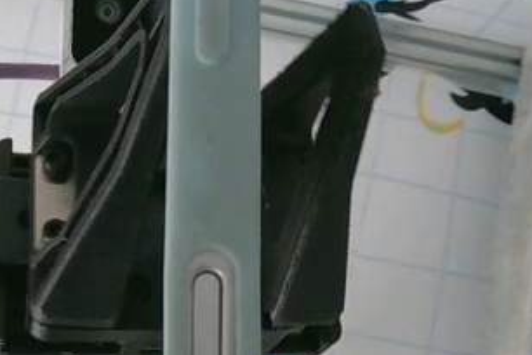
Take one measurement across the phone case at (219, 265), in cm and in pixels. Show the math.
Physical size ≈ 1.1 cm
Endpoints: (163, 265), (259, 266)
Apparent size = √((259 - 163)² + (266 - 265)²) = 96 px
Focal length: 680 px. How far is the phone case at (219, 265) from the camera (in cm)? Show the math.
Depth = focal length × physical size / apparent size = 680 × 1.1 / 96 = 7.8 cm
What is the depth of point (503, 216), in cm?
66.3
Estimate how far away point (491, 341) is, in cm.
63.8
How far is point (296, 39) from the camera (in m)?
0.758
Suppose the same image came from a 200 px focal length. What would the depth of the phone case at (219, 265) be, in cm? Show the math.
Depth = focal length × physical size / apparent size = 200 × 1.1 / 96 = 2.3 cm
